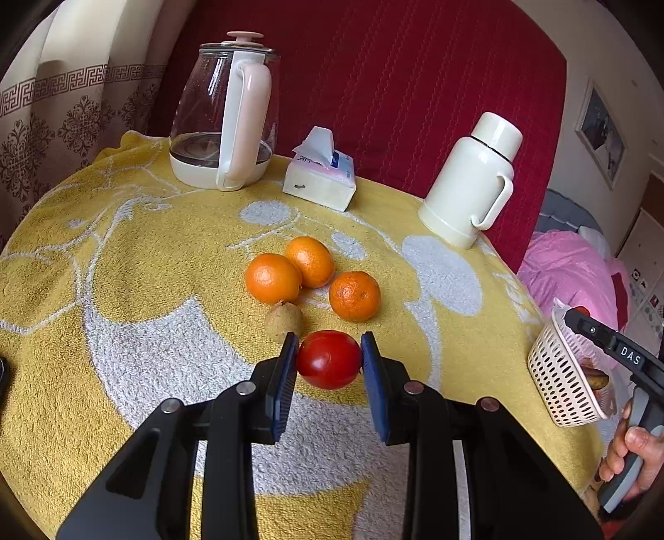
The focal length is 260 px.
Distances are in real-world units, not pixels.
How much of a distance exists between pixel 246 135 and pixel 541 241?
165.3 cm

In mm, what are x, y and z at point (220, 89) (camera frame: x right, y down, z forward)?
(-128, -216, 220)

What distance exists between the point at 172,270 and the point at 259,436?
0.161 meters

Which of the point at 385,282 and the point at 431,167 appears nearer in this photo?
the point at 385,282

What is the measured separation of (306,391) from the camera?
149 mm

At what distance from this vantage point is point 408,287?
0.874 feet

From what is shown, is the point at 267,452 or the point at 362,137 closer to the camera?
the point at 267,452

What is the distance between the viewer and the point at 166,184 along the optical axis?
26.4 centimetres

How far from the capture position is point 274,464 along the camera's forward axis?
0.354 feet

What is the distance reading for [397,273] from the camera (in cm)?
27.2

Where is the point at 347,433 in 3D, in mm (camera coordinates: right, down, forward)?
(11, 98, 135)

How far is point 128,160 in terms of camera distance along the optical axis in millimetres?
242

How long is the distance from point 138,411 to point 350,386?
137mm

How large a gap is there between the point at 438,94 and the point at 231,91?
868 millimetres

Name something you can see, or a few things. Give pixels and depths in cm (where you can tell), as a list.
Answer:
- cream thermos (473, 182): 34.9 cm
- white basket (560, 374)
- yellow towel (124, 270): 15.3 cm
- small brown kiwi (283, 321): 15.8 cm
- red tomato (329, 359): 10.5 cm
- tissue pack (319, 177): 31.7 cm

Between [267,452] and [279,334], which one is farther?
[279,334]

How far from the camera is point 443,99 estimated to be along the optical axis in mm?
726

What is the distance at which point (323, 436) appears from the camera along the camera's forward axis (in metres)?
0.130
